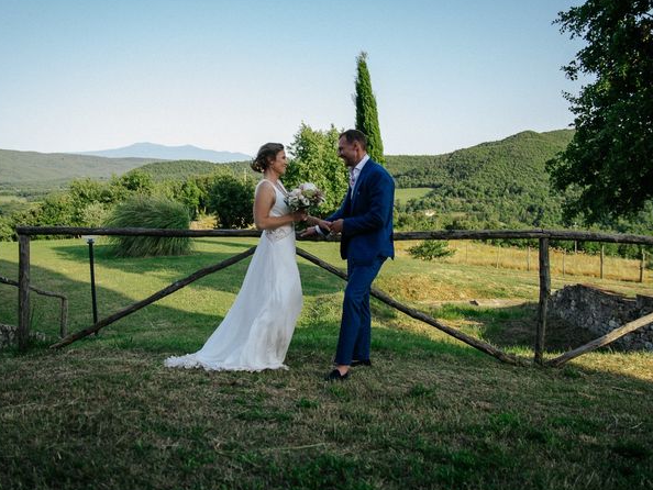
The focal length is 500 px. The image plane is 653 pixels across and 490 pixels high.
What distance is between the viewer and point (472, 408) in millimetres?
4241

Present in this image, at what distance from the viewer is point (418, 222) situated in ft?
164

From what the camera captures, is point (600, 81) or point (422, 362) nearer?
point (422, 362)

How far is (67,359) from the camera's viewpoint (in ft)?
17.7

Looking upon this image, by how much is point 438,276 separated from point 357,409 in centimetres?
1417

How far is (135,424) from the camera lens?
348 centimetres

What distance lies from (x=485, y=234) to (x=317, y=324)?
5.66 m

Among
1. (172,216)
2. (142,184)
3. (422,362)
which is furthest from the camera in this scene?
(142,184)

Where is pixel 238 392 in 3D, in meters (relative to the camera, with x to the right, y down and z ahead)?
(-0.77, 1.28, 4.36)

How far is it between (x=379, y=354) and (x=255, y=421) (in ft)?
8.89

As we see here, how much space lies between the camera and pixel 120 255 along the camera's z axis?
72.5 ft

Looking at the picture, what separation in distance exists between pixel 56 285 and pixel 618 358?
49.2 feet

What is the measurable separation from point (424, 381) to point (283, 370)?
1.41 metres

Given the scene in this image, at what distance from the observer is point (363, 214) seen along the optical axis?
4874 mm

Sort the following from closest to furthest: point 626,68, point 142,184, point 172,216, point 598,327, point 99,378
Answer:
point 99,378
point 598,327
point 626,68
point 172,216
point 142,184

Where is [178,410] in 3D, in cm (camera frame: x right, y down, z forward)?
(-112, 125, 382)

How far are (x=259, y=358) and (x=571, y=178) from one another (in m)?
16.6

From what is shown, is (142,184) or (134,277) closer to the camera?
(134,277)

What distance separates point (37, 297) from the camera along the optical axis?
13.7 m

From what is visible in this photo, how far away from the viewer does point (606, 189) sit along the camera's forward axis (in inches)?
659

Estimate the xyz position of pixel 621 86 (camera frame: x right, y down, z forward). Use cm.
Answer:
(979, -527, 1679)

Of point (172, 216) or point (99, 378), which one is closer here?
point (99, 378)

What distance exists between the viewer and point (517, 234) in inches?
234
